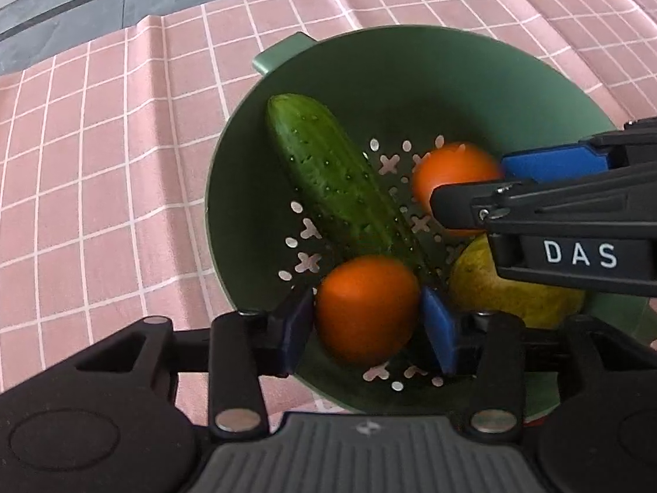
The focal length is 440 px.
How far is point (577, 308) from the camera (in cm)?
16.7
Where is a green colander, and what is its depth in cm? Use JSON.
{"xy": [402, 90], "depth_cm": 24.2}
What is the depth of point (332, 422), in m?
0.060
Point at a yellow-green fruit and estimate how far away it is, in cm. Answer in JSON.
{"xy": [477, 288], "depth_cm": 17.5}
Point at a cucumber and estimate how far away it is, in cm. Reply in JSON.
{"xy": [357, 217], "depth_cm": 18.6}
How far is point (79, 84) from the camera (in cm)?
29.6
